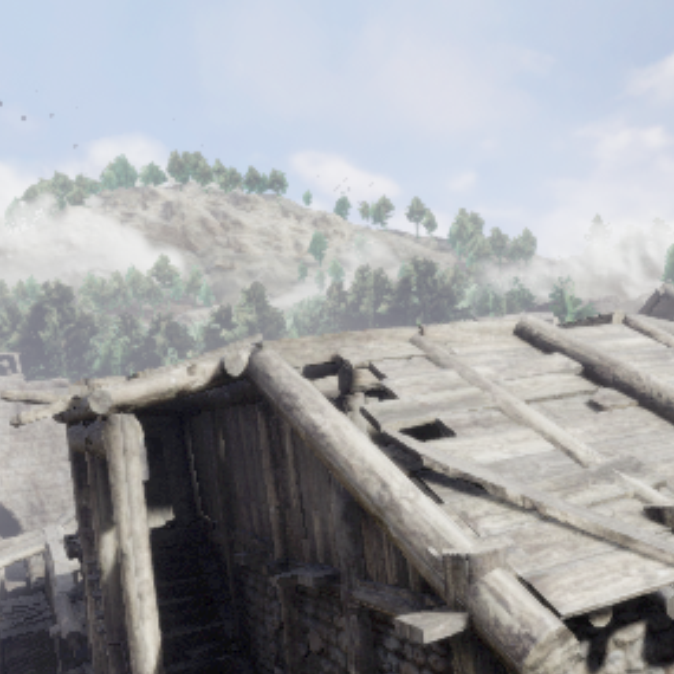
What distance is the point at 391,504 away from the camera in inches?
295

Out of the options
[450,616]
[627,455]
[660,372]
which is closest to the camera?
[450,616]

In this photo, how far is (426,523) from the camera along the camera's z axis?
7.05 meters

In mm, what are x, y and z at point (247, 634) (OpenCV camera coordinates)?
(-1553, 5192, 12499)

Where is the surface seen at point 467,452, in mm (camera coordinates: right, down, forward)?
(1529, 1400, 8686)

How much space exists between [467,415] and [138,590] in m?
4.94

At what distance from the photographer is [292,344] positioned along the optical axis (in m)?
11.1

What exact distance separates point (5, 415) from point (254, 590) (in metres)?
29.9

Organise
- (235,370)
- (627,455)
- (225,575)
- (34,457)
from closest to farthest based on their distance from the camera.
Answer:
(627,455), (235,370), (225,575), (34,457)

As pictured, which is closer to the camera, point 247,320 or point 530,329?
point 530,329

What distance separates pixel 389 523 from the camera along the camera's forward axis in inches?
292

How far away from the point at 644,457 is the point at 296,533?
4666 millimetres

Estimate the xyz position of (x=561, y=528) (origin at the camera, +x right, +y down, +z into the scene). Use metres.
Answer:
(2.25, 1.94, 7.25)

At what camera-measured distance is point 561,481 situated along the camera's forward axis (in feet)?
26.4

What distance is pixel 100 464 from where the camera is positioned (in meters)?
12.1

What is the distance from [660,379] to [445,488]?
4.39 m

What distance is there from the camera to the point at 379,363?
1108cm

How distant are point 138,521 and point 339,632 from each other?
3.10m

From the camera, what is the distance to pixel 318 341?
11.3 metres

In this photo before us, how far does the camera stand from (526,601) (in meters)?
5.88

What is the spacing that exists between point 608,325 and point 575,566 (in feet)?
25.9

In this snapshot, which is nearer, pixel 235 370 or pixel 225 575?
pixel 235 370

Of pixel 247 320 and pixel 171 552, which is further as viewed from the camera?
pixel 247 320
